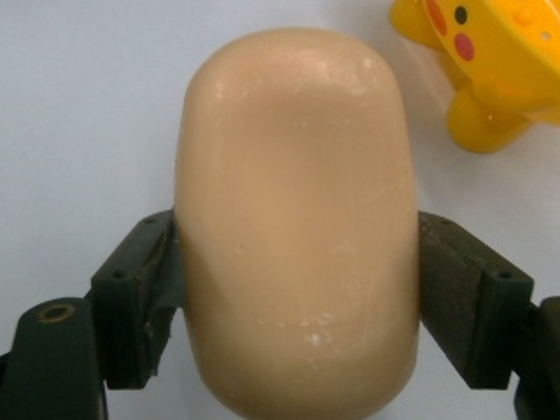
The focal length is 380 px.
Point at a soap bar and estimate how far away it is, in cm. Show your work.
Pixel: (300, 230)
Endpoints: (177, 226), (417, 222)
Size in pixels = √((417 - 177)² + (226 - 222)²) = 240 px
Physical size ≈ 5.3 cm
Distance = focal length · physical size / size in pixels = 380 · 5.3 / 240 = 8.4 cm
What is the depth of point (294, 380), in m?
0.07
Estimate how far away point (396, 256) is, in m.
0.08
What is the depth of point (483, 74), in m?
0.12
